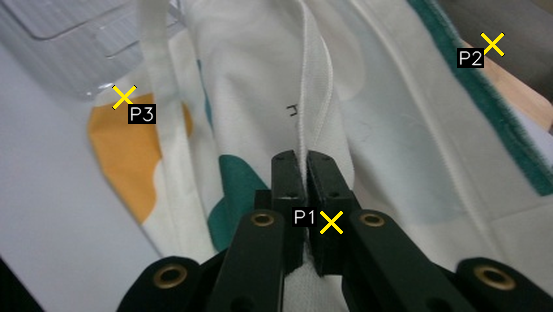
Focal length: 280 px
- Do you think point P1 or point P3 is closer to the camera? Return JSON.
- {"value": "point P1"}
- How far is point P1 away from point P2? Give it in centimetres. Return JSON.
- {"value_cm": 181.9}
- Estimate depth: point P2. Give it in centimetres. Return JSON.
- {"value_cm": 142.0}
